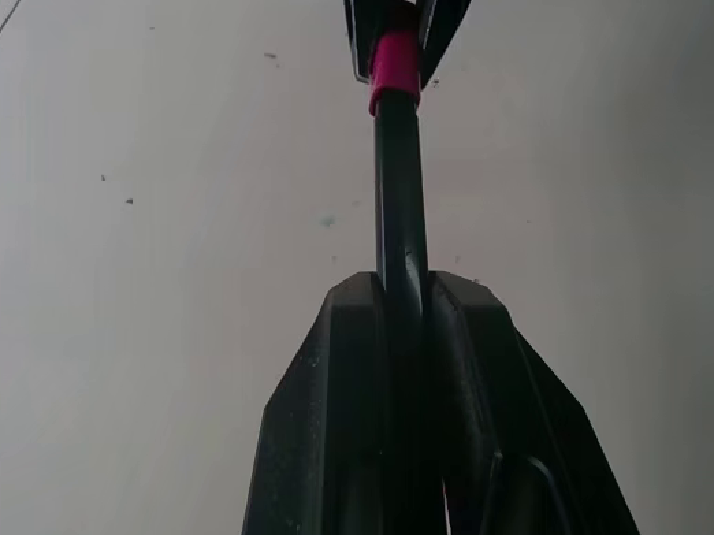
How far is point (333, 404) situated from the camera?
0.063 m

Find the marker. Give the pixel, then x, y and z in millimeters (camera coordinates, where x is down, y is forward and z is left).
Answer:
(397, 211), at (-10, 96, -7)

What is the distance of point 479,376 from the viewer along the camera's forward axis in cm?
6.6

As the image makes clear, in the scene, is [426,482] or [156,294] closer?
[426,482]

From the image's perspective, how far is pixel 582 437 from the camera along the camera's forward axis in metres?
0.064

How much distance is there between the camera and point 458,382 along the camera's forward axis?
0.232 ft

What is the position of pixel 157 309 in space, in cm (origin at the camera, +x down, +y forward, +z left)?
(1.4, 18.0, 6.6)

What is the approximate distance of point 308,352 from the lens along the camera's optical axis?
0.239 feet

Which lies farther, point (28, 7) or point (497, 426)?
point (28, 7)

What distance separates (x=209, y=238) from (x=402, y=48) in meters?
0.105

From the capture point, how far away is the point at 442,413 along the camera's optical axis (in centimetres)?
7.6

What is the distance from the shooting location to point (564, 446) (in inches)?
2.45

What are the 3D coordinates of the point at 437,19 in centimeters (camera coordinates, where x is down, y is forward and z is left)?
(-5.1, 10.9, -1.6)

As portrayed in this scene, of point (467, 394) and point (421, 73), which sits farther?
point (421, 73)

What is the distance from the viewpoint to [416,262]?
92 mm

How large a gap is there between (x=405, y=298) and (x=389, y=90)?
0.045m

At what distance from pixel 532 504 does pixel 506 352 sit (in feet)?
0.058

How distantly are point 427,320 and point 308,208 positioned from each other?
0.354 ft
